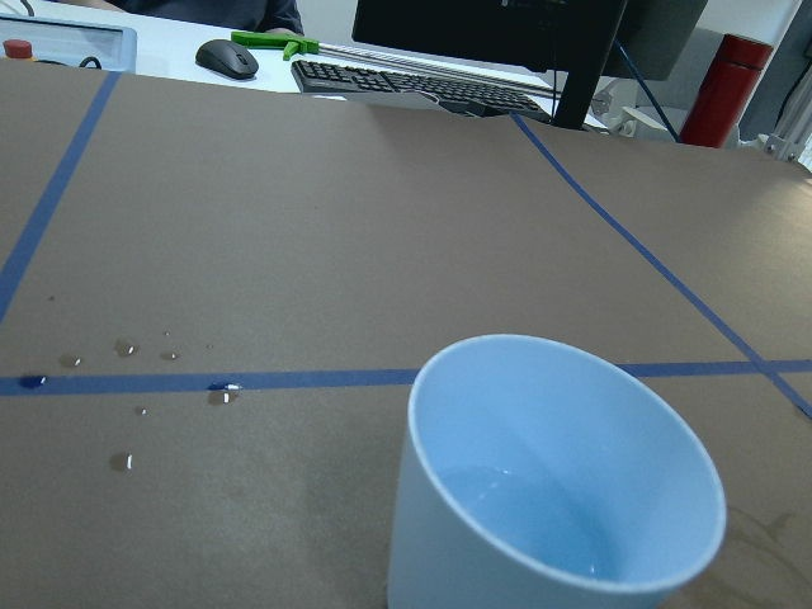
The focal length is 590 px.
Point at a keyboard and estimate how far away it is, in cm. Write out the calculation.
Pixel: (458, 95)
Endpoints: (293, 74), (541, 108)
Span in pixels = sqrt((541 - 293)^2 + (108 - 74)^2) = 250 px
Physical span ≈ 43.4 cm
Distance from the camera = focal length * physical span / span in pixels = 590 * 43.4 / 250 = 102.4 cm
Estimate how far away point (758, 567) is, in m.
0.23
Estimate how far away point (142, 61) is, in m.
0.87
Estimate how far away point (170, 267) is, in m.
0.31
